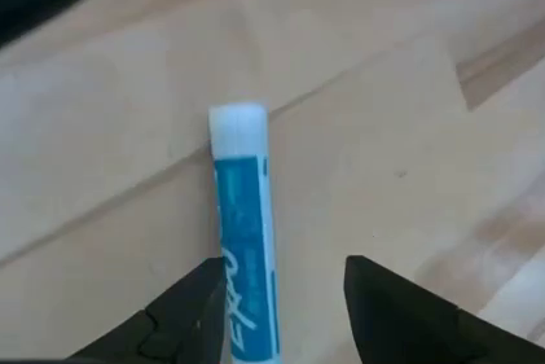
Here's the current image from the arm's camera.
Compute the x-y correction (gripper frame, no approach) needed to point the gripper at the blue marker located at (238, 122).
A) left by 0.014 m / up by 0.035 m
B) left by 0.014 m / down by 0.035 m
A

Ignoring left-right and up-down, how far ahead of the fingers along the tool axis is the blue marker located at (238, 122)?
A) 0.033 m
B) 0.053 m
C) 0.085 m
A

